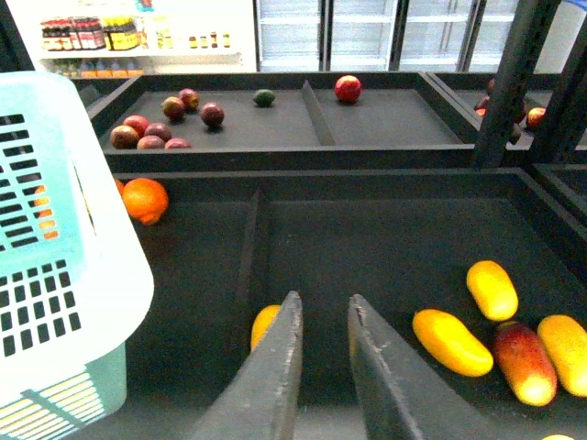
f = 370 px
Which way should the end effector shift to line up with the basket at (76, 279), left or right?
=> Left
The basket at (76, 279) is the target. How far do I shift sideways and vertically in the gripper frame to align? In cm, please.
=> 25.0 centimeters to the left, 18.5 centimeters down
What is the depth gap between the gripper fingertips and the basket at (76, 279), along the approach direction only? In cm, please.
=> 24.2 centimeters
